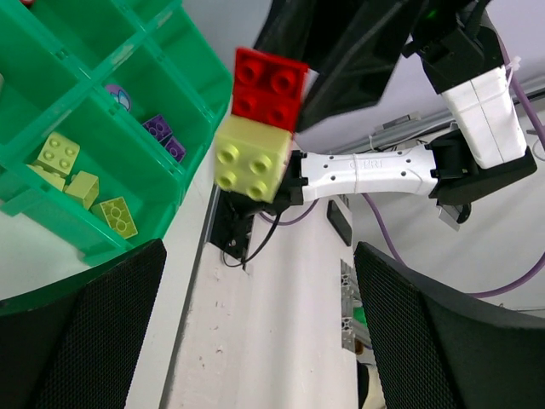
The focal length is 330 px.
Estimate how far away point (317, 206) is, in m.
0.912
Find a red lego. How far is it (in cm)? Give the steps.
Location: (267, 89)
Endpoints: (234, 81), (301, 98)
Size in the image = sqrt((301 - 234)^2 + (98 - 81)^2) = 69 px
True size ≈ 3.1 cm
Depth = focal length * true size / size in the image = 330 * 3.1 / 69 = 14.8 cm
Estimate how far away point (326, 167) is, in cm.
49.3
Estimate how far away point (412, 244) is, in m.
1.290
